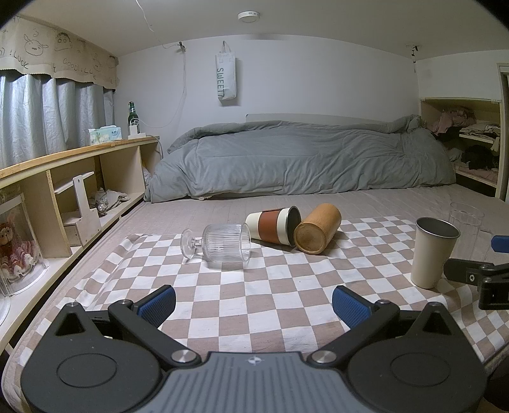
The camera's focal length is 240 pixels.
Q1. If the camera turned away from the cream metal cup located at [434, 253] by mistake, from which edge of the view would the cream metal cup located at [434, 253] leave, left or right? Format: JSON
A1. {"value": "right"}

Q2. If a background remover erased everything farther away than the nearer of the wooden cup located at [318, 228] and the cream metal cup located at [434, 253], would the wooden cup located at [318, 228] be erased? Format: JSON
A2. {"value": "yes"}

Q3. After turning the image a quarter turn counterclockwise, would the wooden cup located at [318, 228] sit below or above the cream metal cup located at [434, 253]? Format: JSON
A3. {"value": "below"}

